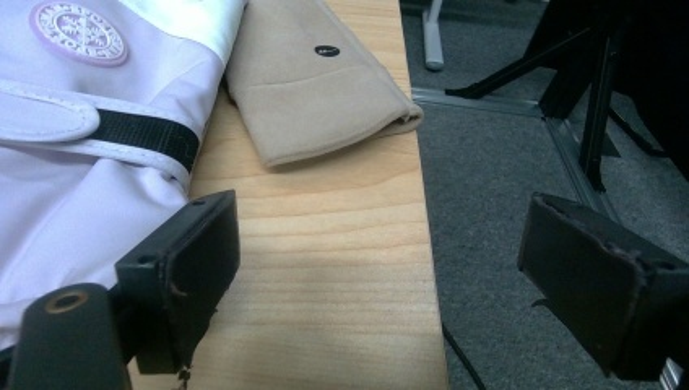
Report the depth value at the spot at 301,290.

I'd estimate 4.7 in.

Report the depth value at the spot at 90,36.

I'd estimate 5.3 in.

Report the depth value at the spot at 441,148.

I'd estimate 44.2 in.

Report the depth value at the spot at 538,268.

I'd estimate 3.4 in.

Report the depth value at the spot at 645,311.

I'd estimate 2.4 in.

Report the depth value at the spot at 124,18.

I'd estimate 5.9 in.

